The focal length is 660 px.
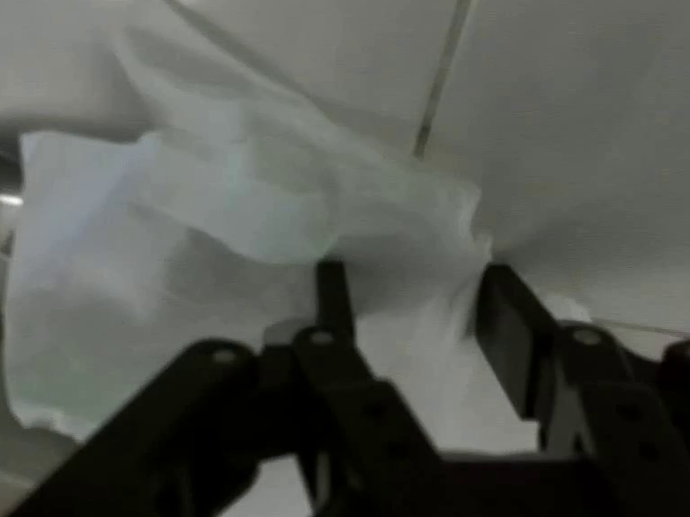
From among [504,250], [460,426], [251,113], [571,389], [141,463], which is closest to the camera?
[141,463]

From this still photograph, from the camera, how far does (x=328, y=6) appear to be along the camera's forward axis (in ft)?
0.410

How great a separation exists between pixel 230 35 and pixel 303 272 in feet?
0.182

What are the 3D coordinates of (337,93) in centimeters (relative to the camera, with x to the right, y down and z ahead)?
(-0.2, -3.4, 13.6)

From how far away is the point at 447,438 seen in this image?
0.204 m

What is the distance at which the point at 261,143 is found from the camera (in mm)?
137

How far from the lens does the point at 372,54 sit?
13.2 cm

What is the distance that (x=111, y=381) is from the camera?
153 millimetres

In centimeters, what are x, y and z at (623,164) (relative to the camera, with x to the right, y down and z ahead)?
(6.1, -2.1, 14.9)

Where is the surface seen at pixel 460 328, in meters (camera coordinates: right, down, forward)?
(0.030, 0.018, 0.176)

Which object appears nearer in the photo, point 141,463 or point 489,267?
point 141,463

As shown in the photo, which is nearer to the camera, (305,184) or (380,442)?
(380,442)

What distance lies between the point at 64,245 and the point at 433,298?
0.089 meters

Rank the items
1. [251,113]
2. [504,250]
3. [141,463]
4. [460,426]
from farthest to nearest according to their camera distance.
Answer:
[460,426] > [504,250] > [251,113] > [141,463]

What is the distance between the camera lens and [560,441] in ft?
0.387

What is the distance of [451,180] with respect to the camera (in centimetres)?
14.9

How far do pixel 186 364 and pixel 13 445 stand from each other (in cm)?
5.8

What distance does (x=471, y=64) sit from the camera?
13.3 centimetres

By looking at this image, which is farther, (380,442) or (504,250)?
(504,250)

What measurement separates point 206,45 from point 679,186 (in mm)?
108

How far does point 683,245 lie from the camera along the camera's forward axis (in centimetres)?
16.5

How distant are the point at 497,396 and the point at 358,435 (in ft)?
0.353

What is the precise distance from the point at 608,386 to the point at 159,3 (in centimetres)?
10.5
